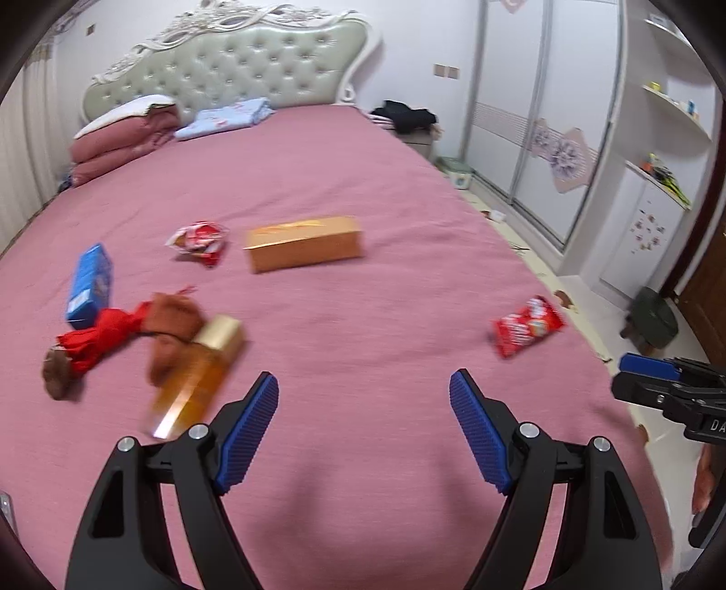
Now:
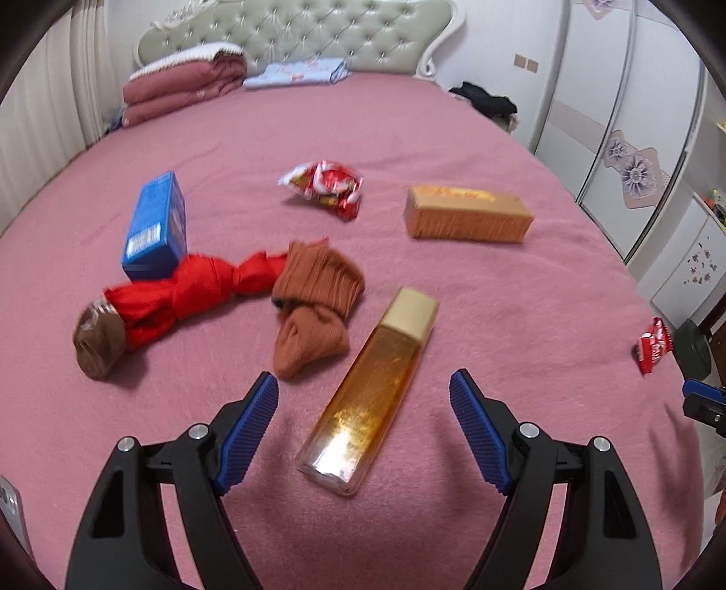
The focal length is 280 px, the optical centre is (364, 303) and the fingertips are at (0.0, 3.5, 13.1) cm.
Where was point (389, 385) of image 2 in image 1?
[194, 384]
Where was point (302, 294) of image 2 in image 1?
[153, 328]
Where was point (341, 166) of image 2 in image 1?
[209, 223]
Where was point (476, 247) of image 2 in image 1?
[311, 269]
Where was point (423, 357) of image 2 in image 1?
[235, 364]
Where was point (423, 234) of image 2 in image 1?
[263, 268]
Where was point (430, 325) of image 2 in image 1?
[236, 340]
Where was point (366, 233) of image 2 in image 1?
[224, 274]
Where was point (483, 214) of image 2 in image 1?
[308, 241]
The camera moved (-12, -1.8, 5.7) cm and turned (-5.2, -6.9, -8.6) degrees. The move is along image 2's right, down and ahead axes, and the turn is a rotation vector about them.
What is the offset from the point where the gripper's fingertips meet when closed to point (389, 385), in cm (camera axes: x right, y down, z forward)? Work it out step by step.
Match in image 1: (194, 384)
Lens distortion: too large to triangulate
Depth ≈ 13.1 cm
Right of the camera ≈ 1.2 cm
Down from the camera ≈ 4.0 cm
From the fingertips = (right, down, depth) − fingertips = (1.2, 4.0, 13.1) − (0.0, 3.5, 13.1) = (1.2, 0.5, 0.0) cm
Between the fingers? yes
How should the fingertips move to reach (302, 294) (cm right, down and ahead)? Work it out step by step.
Match in image 1: (153, 328)
Lens distortion: too large to triangulate
Depth ≈ 15.0 cm
Right of the camera = (x − centre x) × depth ÷ focal length = (302 − 364) × 15.0 ÷ 280 = -3.3 cm
Down from the camera = (y − centre y) × depth ÷ focal length = (294 − 303) × 15.0 ÷ 280 = -0.5 cm
From the fingertips = (right, down, depth) − fingertips = (-3.3, -0.5, 15.0) − (0.0, 3.5, 13.1) = (-3.3, -4.0, 1.9) cm
Between the fingers? no
